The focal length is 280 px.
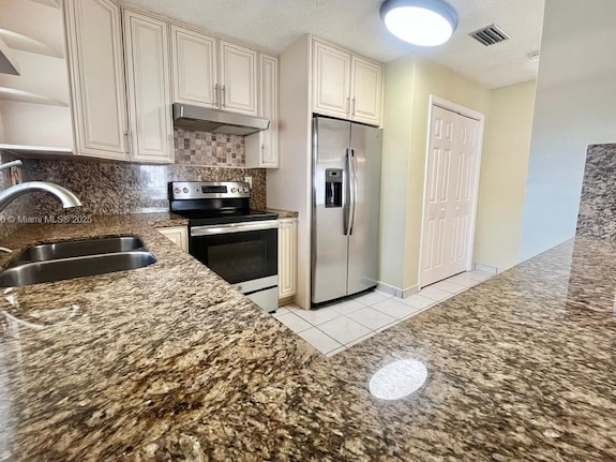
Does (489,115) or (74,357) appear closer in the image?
(74,357)

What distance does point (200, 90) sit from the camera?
2.28 meters

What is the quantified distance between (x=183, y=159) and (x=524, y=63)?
3.50 metres

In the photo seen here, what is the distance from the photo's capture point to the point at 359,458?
0.89ft

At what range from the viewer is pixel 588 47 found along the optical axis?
1307 mm

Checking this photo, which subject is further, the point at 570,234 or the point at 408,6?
the point at 408,6

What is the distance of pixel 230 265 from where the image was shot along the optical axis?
7.59 feet

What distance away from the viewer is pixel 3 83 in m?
1.37

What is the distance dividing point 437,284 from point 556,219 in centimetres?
204

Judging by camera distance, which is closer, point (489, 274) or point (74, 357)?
point (74, 357)

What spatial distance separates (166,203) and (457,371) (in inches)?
104

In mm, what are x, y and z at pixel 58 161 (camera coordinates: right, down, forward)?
(-1865, -522, 2033)

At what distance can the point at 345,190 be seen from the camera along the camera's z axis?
2674 mm

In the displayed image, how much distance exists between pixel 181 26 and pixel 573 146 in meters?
2.71

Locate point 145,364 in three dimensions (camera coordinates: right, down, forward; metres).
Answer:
(-0.26, 0.21, 0.45)

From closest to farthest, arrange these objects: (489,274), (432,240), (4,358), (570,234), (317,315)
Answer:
(4,358) < (570,234) < (317,315) < (432,240) < (489,274)

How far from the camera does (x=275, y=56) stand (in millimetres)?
2657

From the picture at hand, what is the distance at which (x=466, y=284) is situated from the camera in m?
3.42

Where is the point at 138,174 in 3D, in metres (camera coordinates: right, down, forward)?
(-1.46, -0.49, 2.37)

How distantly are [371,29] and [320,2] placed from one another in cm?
54

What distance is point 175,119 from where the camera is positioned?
7.15 ft

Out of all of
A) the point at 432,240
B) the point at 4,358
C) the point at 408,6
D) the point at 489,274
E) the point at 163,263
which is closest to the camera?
the point at 4,358

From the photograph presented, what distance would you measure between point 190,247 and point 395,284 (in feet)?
6.80
